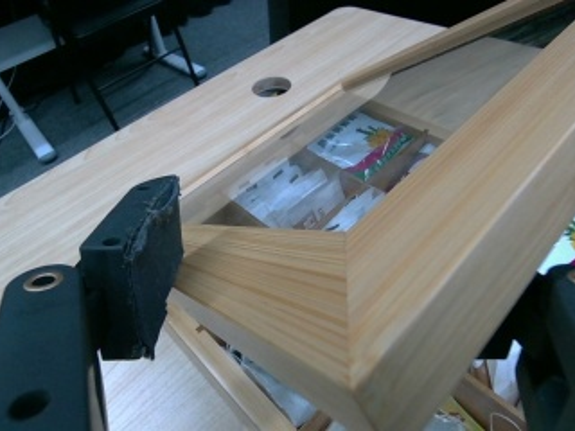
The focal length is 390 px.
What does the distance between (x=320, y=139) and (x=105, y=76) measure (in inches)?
80.98

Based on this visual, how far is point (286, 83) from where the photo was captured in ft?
1.630

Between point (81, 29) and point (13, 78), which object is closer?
point (81, 29)

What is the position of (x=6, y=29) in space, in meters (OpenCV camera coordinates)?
(-1.167, -0.772, 1.543)

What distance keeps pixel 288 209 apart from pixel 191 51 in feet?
6.902

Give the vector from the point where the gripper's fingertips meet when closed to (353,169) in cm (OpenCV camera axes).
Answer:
(4.7, -2.7, 16.8)

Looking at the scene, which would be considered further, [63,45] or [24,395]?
[63,45]

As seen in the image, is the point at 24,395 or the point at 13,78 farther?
the point at 13,78

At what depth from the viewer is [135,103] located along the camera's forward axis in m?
1.781

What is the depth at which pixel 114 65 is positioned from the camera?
2055 millimetres

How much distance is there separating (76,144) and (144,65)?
641 mm

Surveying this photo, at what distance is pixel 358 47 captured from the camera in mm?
540

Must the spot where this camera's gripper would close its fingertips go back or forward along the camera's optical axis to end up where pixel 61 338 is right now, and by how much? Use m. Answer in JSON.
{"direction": "back", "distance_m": 0.050}

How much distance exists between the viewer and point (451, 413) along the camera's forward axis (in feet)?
0.632

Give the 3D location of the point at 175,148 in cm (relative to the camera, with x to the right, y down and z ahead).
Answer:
(-12.4, -7.4, 42.5)

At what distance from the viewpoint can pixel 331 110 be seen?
313 millimetres

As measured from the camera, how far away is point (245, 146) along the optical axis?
0.284m

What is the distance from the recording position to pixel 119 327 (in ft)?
0.255

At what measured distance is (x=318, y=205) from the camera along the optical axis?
26.0 centimetres

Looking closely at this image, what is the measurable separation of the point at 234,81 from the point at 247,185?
28.5 centimetres

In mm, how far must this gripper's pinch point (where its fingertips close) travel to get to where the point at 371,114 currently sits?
226

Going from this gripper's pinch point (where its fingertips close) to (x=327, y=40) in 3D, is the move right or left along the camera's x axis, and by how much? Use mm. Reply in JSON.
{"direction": "right", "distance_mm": 59}

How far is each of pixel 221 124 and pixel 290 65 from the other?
14.8 centimetres

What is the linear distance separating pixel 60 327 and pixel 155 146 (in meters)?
0.399

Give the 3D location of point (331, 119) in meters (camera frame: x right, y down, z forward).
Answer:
(0.034, -0.076, 0.311)

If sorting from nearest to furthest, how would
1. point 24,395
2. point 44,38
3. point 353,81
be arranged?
point 24,395 → point 353,81 → point 44,38

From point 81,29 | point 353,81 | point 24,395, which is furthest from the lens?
point 81,29
